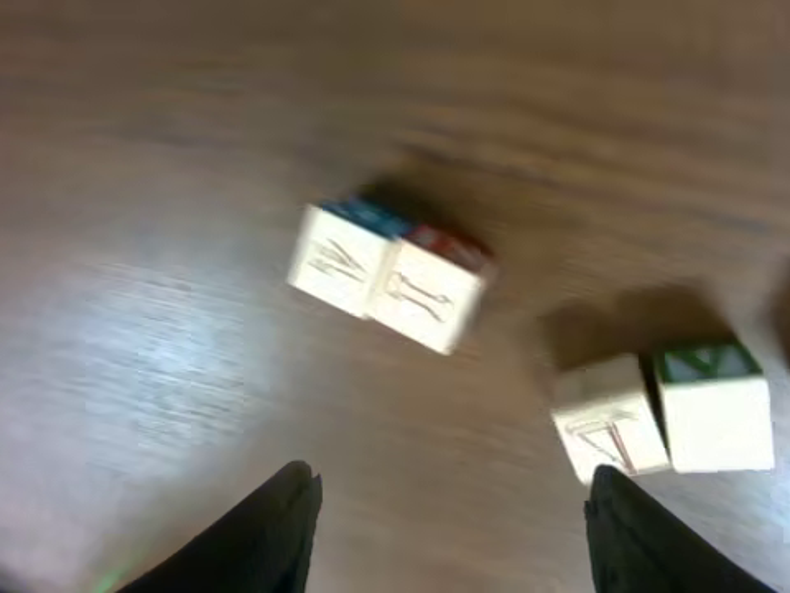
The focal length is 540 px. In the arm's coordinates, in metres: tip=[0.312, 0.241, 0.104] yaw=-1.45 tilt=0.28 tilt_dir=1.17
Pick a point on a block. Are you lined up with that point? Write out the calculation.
Block: at (711, 381)
Spot straight below the gripper: (524, 305)
Gap right in the picture: about 0.061 m
Gap up in the picture: about -0.010 m
Picture right, in the arm's axes = (cos(yaw), sin(yaw)) = (cos(-1.45), sin(-1.45)) = (0.121, -0.993)
Picture up, in the arm's axes = (-sin(yaw), cos(yaw)) = (0.993, 0.121)
Move = gap right * picture right + gap up * picture up = 0.061 * (0.121, -0.993) + (-0.010) * (0.993, 0.121) = (-0.003, -0.062) m
Target = tip + move = (0.312, 0.241) + (-0.003, -0.062) = (0.309, 0.179) m
Distance to move = sqrt((-0.003)^2 + (-0.062)^2) = 0.062 m
Lined up (within 0.02 m)? 0.062 >= 0.02, so no
